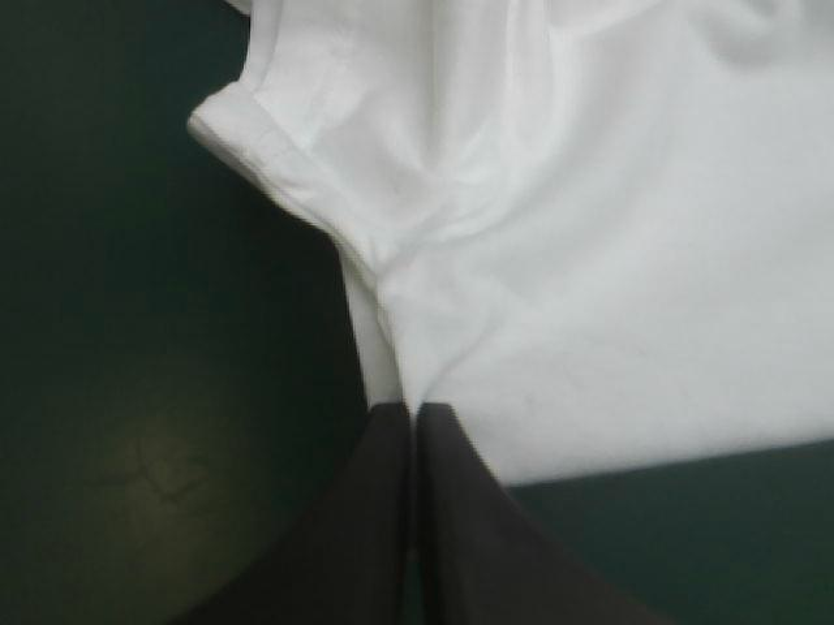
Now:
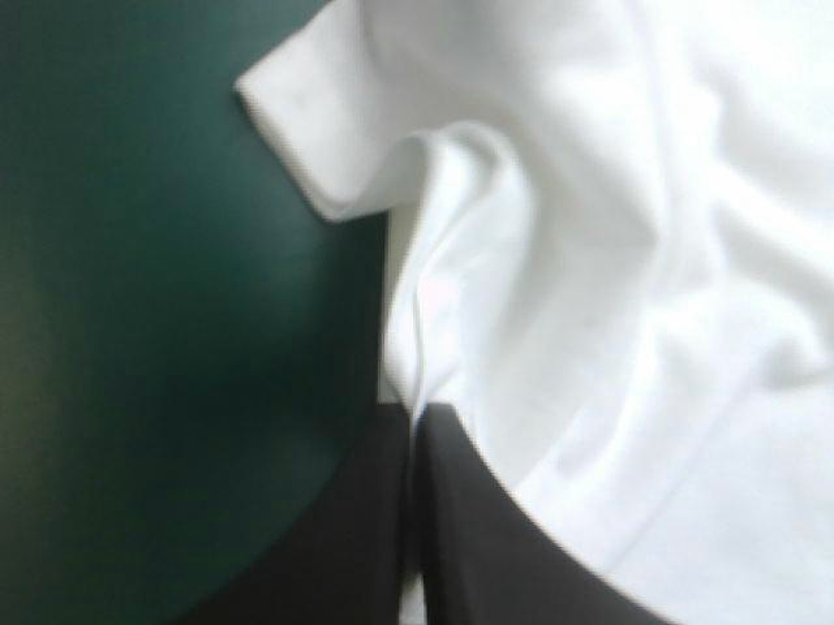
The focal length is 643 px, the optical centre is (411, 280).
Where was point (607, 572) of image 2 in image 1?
[566, 354]
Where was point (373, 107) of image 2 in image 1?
out of view
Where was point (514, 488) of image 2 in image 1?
[436, 270]
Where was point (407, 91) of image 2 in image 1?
out of view
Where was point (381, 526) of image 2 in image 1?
on the gripper
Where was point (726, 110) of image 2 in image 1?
out of view
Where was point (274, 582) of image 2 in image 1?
on the gripper
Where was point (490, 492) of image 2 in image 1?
on the gripper
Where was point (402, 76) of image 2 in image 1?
out of view
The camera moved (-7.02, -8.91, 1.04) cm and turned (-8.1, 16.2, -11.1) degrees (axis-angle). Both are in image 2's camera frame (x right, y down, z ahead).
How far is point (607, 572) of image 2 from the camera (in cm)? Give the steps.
Same point in image 1: (566, 354)
Lens distortion: small
With the camera's turn undone = (566, 354) rotated by (8.1, -16.2, 11.1) degrees = (374, 272)
Parallax in y = 272 - 572 = -300 px
Pixels from centre = 272 - 280 = -8 px
Depth = (focal length · move down - pixels from centre · move ahead) / parallax = (643 · (-8.91) - (-8) · 1.04) / (-300) = (-5729.13 - (-8.32)) / (-300) = -5720.81 / (-300) = 19.1 cm
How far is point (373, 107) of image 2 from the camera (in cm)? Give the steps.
Same point in image 1: out of view, so can't triangulate
Depth ≈ 15.7 cm
